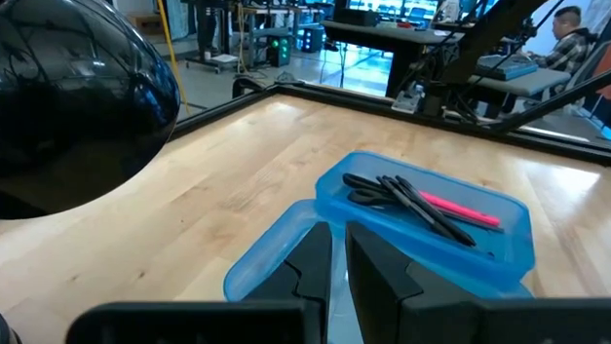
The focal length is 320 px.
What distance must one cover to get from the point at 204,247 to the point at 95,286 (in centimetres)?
8.9

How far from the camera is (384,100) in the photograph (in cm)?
77.5

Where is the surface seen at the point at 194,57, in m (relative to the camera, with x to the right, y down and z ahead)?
(-1.559, -1.614, 4.427)

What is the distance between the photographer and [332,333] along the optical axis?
232 mm

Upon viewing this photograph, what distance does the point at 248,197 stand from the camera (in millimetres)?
378

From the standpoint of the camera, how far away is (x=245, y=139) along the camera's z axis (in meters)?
0.52

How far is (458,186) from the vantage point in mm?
389

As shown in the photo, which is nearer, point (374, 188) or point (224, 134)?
point (374, 188)

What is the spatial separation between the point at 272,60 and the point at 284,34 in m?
0.39

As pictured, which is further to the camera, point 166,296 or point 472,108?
point 472,108

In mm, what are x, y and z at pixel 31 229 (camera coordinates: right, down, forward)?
(-256, 54, 291)

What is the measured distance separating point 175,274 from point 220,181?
0.510ft

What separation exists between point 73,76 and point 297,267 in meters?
0.15

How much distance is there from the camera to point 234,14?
4153 mm

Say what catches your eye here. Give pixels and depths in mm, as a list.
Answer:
- pink pen (459, 209): 383 mm

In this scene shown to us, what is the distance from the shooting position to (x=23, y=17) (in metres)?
0.14

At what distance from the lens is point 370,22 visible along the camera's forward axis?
3.854 feet

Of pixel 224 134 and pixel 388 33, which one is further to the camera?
pixel 388 33
